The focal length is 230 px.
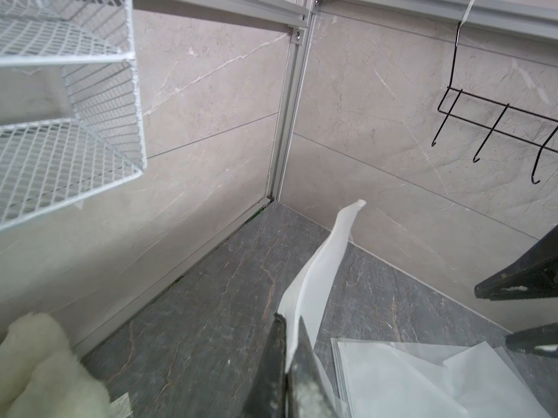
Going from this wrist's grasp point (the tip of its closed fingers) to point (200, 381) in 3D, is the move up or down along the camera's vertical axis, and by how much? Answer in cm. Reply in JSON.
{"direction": "down", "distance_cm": 17.9}

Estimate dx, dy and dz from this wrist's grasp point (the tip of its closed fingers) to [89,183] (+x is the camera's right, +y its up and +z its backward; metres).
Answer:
(-0.138, 0.064, -0.074)

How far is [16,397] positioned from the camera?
0.22m

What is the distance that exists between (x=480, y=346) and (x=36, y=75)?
0.73 metres

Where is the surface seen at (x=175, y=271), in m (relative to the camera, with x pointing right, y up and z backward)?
(-0.199, -0.113, -0.466)

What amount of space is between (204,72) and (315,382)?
383mm

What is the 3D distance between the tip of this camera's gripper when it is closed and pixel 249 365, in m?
0.33

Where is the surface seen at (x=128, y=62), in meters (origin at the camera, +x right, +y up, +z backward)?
(-0.092, 0.084, -0.144)

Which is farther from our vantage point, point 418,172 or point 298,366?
point 418,172

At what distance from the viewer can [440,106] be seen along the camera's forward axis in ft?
1.43

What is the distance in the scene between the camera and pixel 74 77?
0.20 metres

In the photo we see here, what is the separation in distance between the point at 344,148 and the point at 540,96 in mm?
343

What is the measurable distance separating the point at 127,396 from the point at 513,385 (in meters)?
0.60

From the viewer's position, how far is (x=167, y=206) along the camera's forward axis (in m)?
0.40

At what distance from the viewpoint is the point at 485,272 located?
1.726ft

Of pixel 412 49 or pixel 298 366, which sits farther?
pixel 412 49

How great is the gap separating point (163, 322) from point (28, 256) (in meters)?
0.20

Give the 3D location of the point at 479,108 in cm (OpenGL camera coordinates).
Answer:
(36.6, 17.2, -40.7)

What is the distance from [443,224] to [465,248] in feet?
0.23

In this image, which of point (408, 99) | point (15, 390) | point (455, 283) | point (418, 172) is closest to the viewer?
point (15, 390)

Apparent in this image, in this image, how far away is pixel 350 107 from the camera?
1.724 ft

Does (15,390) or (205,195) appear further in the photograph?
(205,195)

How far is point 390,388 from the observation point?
1.207 ft

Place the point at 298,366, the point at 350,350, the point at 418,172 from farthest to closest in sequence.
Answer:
the point at 418,172 → the point at 350,350 → the point at 298,366

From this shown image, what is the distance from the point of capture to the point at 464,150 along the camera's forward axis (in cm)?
44.9

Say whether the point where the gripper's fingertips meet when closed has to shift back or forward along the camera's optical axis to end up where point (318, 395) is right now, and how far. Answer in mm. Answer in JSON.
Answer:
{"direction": "back", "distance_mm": 34}

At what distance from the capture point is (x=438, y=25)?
389 mm
